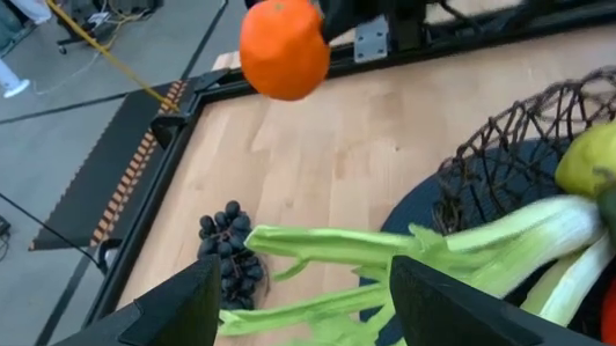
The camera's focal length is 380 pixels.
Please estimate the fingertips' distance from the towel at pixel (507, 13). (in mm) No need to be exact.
Not in the image
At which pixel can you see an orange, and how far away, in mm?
(285, 49), 267 millimeters
